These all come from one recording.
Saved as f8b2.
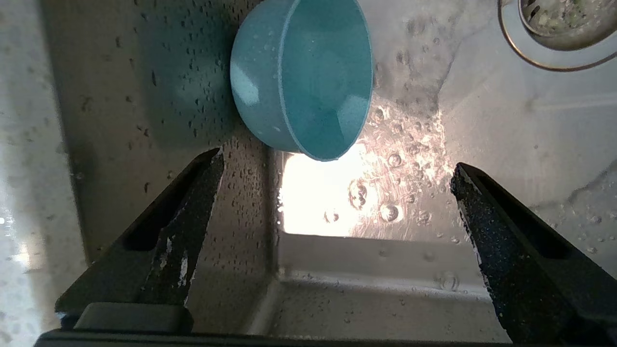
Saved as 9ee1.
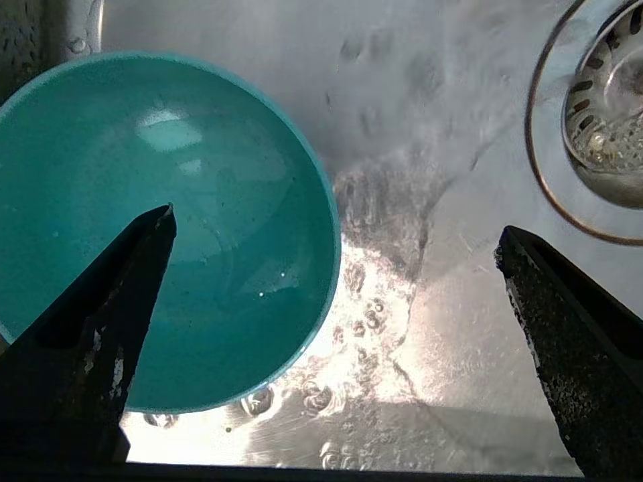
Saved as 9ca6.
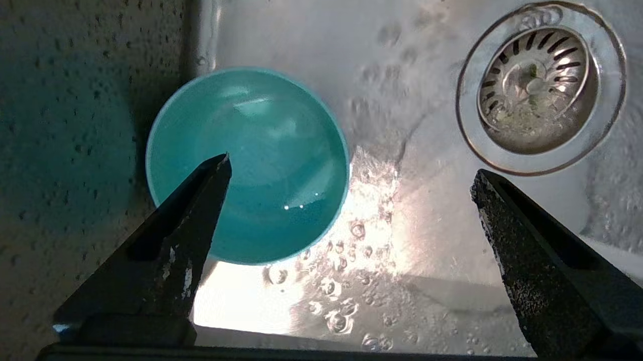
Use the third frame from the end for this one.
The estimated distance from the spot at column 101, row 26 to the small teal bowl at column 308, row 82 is 17.2 cm.
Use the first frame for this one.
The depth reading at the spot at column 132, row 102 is 11.6 cm.
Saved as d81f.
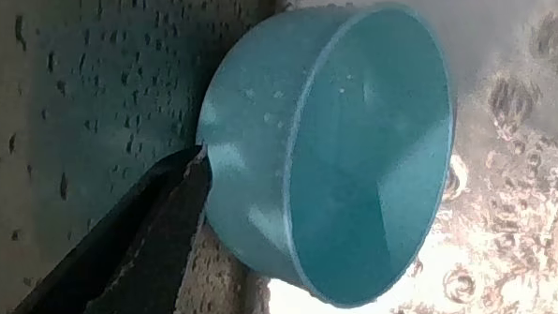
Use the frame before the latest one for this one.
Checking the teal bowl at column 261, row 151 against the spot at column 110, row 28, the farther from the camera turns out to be the teal bowl at column 261, row 151.
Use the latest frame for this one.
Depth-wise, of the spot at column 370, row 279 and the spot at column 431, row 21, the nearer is the spot at column 370, row 279.
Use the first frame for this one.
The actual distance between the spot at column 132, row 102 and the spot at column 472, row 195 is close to 12.5 cm.
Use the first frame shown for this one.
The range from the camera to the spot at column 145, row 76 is 12.3 cm.
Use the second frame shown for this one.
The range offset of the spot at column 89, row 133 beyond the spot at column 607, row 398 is 7.9 cm.
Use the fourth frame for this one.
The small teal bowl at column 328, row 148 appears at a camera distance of 28.3 cm.
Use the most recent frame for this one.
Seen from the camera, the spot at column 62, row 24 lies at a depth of 14.6 cm.
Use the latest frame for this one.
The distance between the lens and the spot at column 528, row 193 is 27.8 cm.
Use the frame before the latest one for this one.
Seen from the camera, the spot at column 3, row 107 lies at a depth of 10.3 cm.
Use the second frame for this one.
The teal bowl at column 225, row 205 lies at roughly 17.4 cm from the camera.
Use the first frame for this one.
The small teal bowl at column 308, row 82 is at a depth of 25.7 cm.
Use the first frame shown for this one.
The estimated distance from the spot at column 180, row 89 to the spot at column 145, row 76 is 2.4 cm.
